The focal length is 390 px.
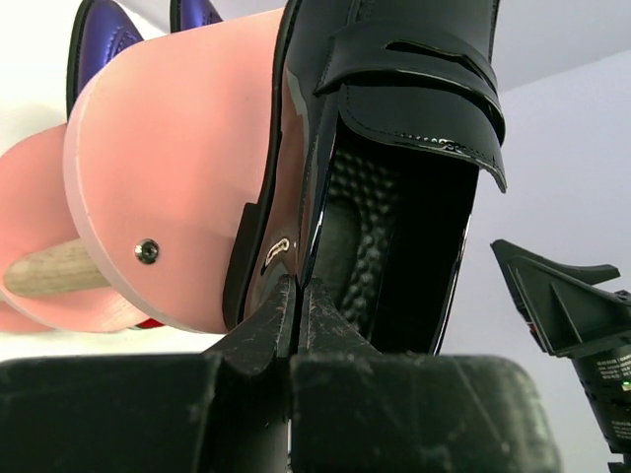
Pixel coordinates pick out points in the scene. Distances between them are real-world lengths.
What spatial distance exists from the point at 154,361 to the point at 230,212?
0.20m

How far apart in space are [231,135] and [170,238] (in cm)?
8.1

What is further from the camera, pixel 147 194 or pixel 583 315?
pixel 583 315

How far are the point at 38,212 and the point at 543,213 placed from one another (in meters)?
0.77

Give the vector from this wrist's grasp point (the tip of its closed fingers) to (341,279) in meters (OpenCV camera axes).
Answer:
(0.017, 0.002, 0.039)

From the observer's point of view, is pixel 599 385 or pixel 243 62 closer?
pixel 243 62

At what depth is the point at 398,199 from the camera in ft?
0.62

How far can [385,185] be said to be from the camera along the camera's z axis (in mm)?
192

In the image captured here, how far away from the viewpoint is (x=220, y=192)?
0.23 m

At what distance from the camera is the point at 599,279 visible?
1.225ft

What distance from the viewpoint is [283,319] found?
9.9 centimetres

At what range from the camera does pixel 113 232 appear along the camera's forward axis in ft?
0.57

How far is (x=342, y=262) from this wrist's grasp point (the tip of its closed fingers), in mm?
44

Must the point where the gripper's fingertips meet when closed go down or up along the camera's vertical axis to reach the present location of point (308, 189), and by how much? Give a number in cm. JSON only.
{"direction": "up", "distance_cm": 3.4}

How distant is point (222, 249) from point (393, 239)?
98mm

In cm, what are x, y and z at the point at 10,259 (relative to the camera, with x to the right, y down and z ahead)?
(-22.1, 1.3, 27.4)

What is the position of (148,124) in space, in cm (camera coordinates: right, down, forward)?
(-8.7, -6.0, 19.6)

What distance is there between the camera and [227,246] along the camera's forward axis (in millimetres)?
226

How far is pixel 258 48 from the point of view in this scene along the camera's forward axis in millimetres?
272

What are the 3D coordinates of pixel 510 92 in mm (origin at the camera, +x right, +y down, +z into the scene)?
(400, -313, 797)

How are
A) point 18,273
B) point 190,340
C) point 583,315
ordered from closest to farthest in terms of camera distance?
point 18,273
point 583,315
point 190,340

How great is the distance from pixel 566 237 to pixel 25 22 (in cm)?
87.8

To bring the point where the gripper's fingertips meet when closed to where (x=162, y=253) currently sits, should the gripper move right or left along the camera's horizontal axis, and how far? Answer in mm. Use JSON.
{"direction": "left", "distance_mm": 72}

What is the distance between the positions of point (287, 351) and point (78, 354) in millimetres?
500

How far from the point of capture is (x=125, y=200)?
0.594ft

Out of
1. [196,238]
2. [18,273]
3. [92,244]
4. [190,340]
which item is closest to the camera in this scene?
[92,244]

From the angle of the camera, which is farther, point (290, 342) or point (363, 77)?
point (363, 77)
